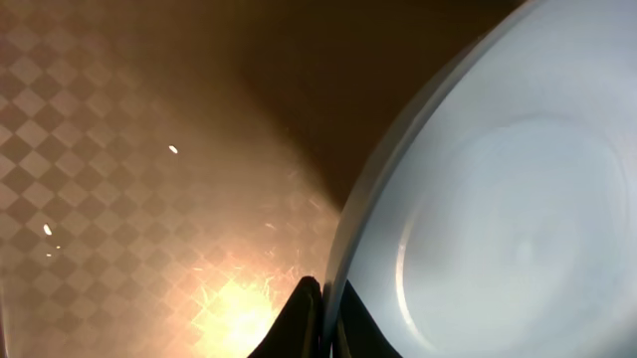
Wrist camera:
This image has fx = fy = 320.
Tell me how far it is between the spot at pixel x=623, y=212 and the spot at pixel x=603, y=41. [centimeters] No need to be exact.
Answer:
8 cm.
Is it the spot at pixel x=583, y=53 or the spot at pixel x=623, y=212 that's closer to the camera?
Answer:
The spot at pixel x=583, y=53.
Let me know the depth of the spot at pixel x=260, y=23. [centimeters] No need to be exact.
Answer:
20 cm.
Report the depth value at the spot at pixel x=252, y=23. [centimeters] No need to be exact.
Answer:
20 cm.
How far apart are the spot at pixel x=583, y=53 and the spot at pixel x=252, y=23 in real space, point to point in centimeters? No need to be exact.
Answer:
17 cm.
